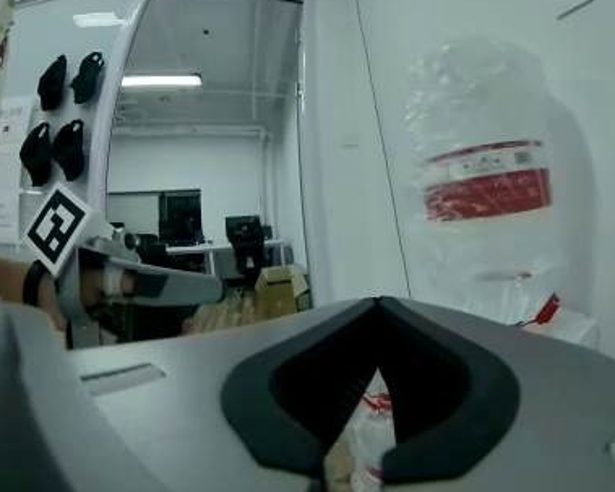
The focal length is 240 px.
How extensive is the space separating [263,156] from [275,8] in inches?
101.46

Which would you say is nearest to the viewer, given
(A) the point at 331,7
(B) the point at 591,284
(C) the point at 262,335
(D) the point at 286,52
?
(C) the point at 262,335

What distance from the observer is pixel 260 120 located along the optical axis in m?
4.14

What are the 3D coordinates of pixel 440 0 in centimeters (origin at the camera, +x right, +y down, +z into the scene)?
(34.2, -70.2, 40.3)

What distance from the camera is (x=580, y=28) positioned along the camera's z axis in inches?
5.10

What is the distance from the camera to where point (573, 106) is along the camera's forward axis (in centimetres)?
20.8

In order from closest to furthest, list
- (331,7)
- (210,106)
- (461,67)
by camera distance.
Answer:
(461,67), (331,7), (210,106)

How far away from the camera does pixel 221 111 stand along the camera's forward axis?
3.87 meters

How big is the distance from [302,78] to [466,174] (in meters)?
1.07

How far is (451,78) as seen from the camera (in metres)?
0.23

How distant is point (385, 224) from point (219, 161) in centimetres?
409.3

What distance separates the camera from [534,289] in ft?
0.84

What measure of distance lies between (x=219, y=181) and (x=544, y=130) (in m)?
4.65

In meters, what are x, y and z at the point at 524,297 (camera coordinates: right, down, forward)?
(0.295, 0.095, 0.266)

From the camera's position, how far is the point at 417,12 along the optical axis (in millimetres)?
506

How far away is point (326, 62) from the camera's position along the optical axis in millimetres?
1012

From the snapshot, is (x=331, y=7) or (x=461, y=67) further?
(x=331, y=7)

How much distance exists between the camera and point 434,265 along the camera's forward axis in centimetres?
36.8

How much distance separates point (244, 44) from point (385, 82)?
2818 mm

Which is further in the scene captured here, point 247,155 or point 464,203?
point 247,155

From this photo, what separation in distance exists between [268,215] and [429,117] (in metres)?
4.29

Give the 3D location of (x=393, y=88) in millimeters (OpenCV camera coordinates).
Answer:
(294, -575, 733)

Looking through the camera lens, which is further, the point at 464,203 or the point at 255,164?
the point at 255,164
